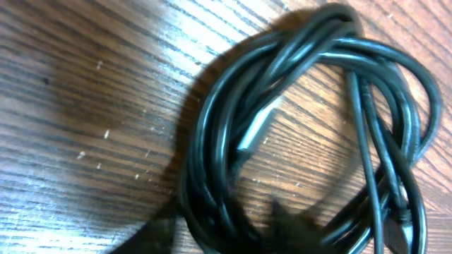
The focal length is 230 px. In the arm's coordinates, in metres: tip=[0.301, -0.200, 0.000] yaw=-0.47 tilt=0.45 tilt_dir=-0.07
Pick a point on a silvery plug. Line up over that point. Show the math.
Silvery plug: pixel (258, 127)
Going straight down, the gripper lands at: (224, 208)
Error right in the image ≈ 0.015 m
Error up in the image ≈ 0.034 m
Image right, in the arm's axes = (cos(yaw), sin(yaw)) = (cos(-0.47), sin(-0.47)) = (0.892, -0.453)
Image up, in the arm's axes = (-sin(yaw), cos(yaw)) = (0.453, 0.892)
Move = error right * image right + error up * image up = 0.015 * (0.892, -0.453) + 0.034 * (0.453, 0.892) = (0.029, 0.024) m
New position = tip + move = (0.301, -0.200) + (0.029, 0.024) = (0.330, -0.176) m
Distance to move = sqrt(0.029^2 + 0.024^2) = 0.038 m
Already lined up (within 0.02 m)? 0.038 >= 0.02, so no
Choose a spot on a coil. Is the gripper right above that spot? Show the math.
Coil: pixel (311, 127)
Going straight down, the gripper lands at: (224, 208)
Error right in the image ≈ 0.049 m
Error up in the image ≈ 0.028 m
Image right, in the arm's axes = (cos(yaw), sin(yaw)) = (cos(-0.47), sin(-0.47)) = (0.892, -0.453)
Image up, in the arm's axes = (-sin(yaw), cos(yaw)) = (0.453, 0.892)
Move = error right * image right + error up * image up = 0.049 * (0.892, -0.453) + 0.028 * (0.453, 0.892) = (0.056, 0.003) m
New position = tip + move = (0.301, -0.200) + (0.056, 0.003) = (0.357, -0.197) m
Distance to move = sqrt(0.056^2 + 0.003^2) = 0.056 m
Lined up (within 0.02 m)? 0.056 >= 0.02, so no
